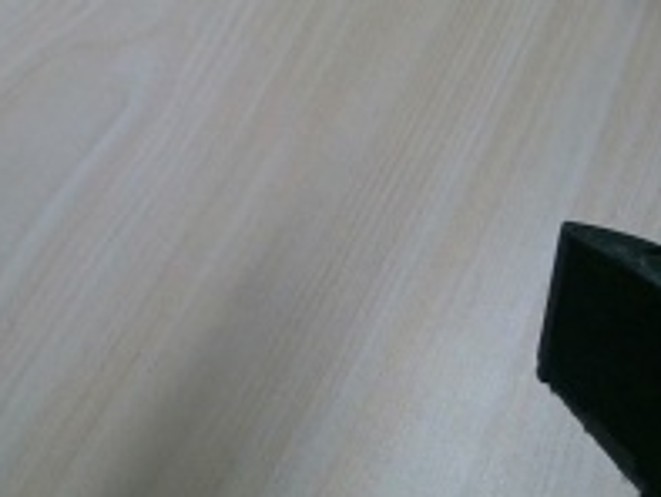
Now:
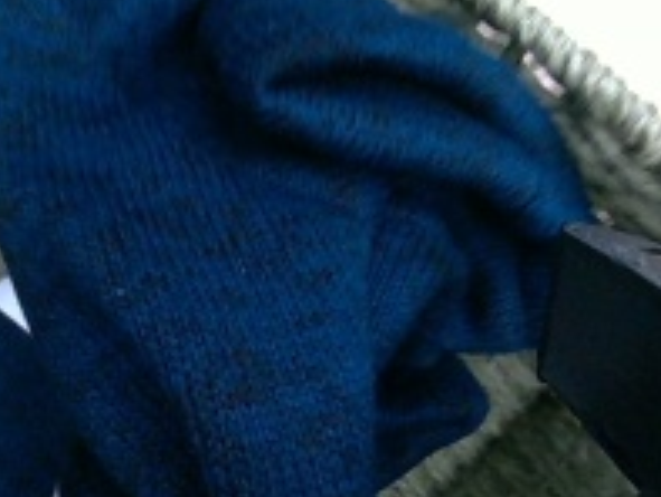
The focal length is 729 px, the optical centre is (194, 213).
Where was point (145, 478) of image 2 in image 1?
moved
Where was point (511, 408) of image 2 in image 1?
out of view
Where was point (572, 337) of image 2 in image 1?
on the gripper
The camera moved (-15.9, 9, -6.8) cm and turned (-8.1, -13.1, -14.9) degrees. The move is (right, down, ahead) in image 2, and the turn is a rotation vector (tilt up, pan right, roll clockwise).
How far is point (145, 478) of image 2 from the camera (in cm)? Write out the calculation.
Same point in image 1: it moved, so can't triangulate
Depth ≈ 8.7 cm
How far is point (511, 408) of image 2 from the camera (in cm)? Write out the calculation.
Same point in image 1: out of view, so can't triangulate
Depth ≈ 21.0 cm
